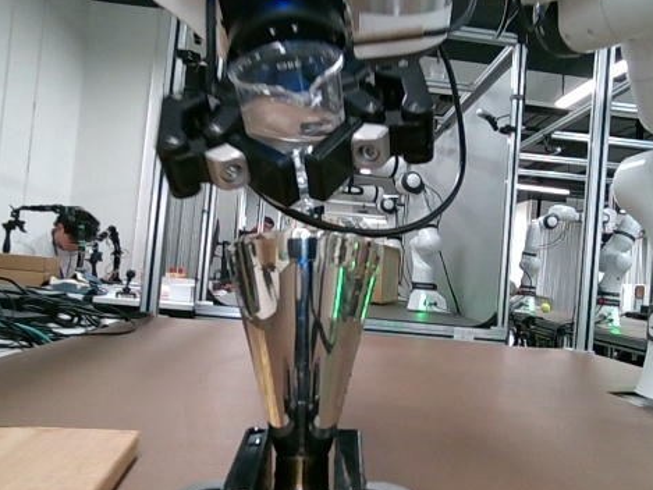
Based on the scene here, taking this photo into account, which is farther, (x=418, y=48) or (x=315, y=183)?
(x=418, y=48)

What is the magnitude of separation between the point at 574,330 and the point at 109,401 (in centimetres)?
131.9

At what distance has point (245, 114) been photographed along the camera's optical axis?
29.8 cm

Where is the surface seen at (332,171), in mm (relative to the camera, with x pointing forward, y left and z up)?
(304, -3, 41)

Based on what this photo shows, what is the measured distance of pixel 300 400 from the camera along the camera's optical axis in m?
0.13

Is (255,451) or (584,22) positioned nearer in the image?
(255,451)

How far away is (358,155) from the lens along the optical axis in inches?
12.48

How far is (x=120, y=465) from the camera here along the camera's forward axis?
0.36 meters

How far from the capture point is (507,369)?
1033 mm

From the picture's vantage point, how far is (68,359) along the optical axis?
76.8 centimetres

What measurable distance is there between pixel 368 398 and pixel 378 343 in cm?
61.0

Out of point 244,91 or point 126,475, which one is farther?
point 126,475

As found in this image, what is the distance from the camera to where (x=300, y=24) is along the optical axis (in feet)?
0.91

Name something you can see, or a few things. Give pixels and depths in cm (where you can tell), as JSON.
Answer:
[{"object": "beaker", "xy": [287, 87]}, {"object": "metal cup", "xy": [302, 327], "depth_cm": 12.8}]

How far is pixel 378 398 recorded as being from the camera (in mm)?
686

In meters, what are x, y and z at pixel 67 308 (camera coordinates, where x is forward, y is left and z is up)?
(1.168, 0.560, -0.137)

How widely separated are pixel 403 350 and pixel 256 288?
3.686 ft

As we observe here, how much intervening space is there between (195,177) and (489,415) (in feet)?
1.62
